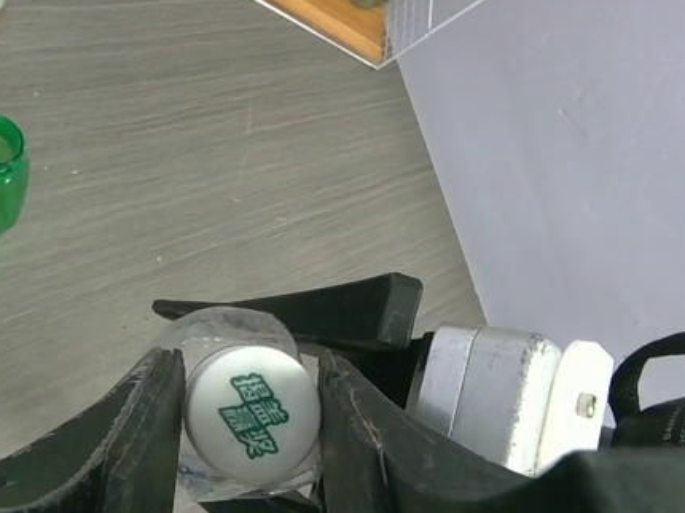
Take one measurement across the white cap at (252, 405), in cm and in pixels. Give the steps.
True size ~ 2.9 cm
Endpoints: (252, 346), (252, 485)
Size in the image = 485 - 346 = 139 px
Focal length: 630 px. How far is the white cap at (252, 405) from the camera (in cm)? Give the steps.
Depth = focal length * true size / size in the image = 630 * 2.9 / 139 = 13.1 cm
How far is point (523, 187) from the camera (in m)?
0.69
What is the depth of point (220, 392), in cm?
13.0
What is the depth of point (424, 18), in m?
0.63
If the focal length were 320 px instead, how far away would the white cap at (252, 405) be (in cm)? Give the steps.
Depth = focal length * true size / size in the image = 320 * 2.9 / 139 = 6.7 cm
